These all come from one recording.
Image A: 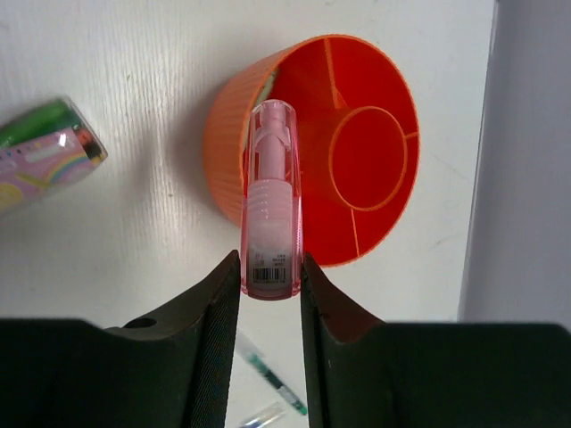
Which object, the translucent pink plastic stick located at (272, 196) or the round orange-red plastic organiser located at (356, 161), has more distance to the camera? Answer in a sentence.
My answer is the round orange-red plastic organiser.
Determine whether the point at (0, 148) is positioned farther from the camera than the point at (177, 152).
no
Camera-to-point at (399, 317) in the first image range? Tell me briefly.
443 mm from the camera.
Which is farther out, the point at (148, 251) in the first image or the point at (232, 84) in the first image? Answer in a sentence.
The farther one is the point at (148, 251) in the first image.
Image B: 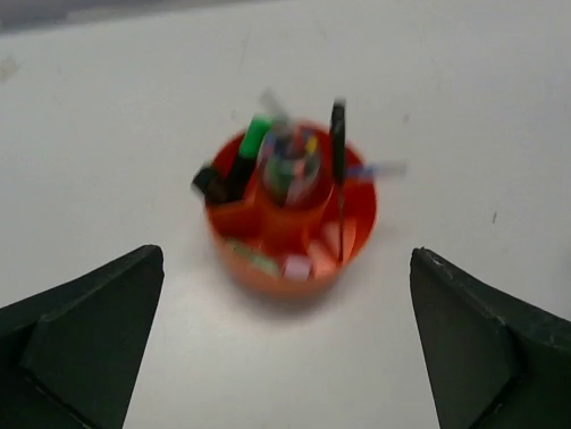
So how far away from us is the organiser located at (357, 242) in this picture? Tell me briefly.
About 408 mm.
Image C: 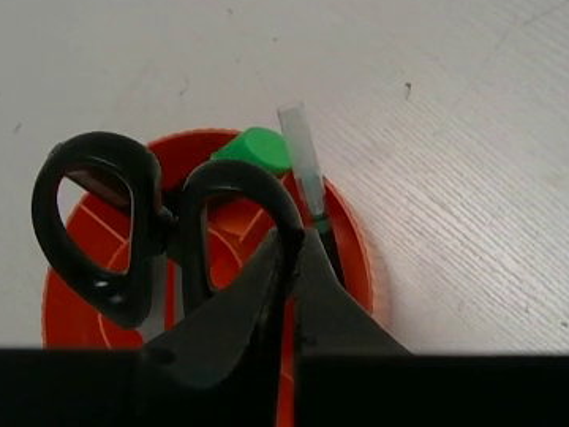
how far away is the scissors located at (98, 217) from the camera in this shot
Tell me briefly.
Maybe 285 mm.
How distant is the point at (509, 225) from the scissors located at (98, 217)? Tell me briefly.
Around 207 mm.
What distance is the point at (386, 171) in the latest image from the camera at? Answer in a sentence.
I'd estimate 347 mm.
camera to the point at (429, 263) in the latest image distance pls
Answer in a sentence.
It's about 333 mm away.
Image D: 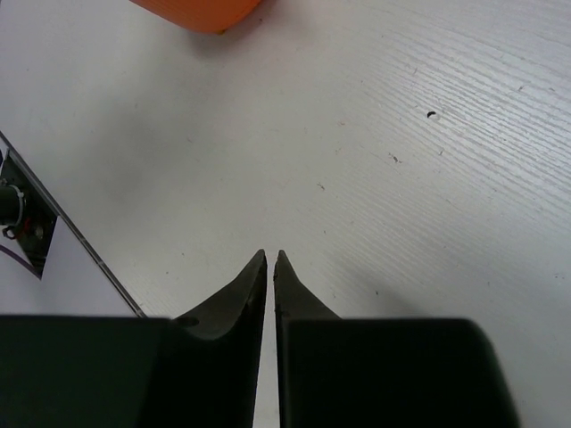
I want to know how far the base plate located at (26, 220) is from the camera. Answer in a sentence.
Its depth is about 561 mm.
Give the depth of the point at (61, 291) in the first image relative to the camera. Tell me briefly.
Approximately 240 mm.
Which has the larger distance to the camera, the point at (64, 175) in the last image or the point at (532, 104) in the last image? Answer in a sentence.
The point at (64, 175) in the last image, it's more distant.
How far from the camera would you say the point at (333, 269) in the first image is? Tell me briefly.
Roughly 368 mm from the viewpoint.
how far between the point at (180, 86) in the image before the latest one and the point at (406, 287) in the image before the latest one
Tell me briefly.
Close to 187 mm.
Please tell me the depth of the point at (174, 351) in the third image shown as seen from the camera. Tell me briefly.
Looks like 80 mm.
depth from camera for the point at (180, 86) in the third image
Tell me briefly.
Around 392 mm.
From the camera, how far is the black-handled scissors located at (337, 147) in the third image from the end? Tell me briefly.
About 346 mm from the camera.
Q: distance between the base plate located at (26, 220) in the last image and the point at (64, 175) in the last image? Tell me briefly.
approx 128 mm
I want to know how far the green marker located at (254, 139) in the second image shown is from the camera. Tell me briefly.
Estimated at 381 mm.
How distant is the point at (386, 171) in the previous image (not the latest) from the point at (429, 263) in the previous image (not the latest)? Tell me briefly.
Around 56 mm, point to point.
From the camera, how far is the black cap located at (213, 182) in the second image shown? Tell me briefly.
Estimated at 364 mm.
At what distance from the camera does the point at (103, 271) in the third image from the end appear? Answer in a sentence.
That's 120 mm.
